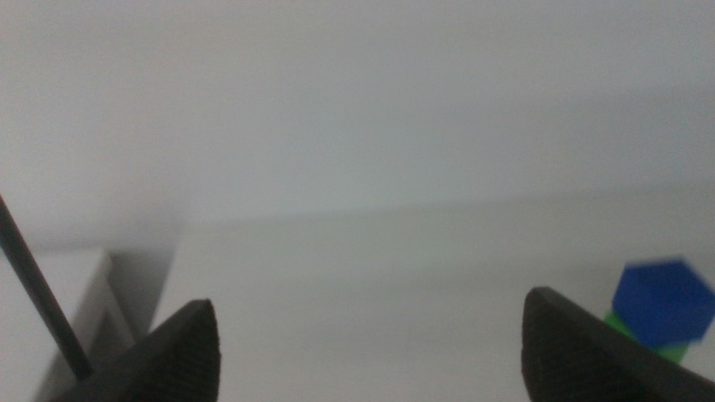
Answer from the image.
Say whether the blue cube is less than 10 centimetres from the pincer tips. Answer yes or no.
No.
